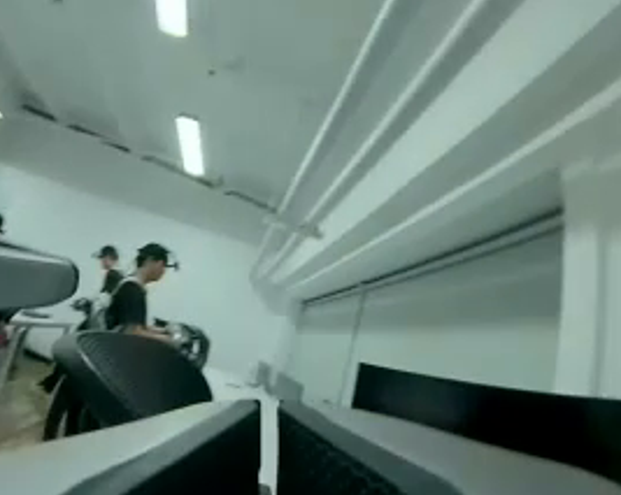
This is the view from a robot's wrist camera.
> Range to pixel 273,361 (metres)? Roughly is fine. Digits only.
4.1
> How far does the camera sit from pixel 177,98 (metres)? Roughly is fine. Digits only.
3.2
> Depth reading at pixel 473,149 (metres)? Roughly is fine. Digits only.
1.1
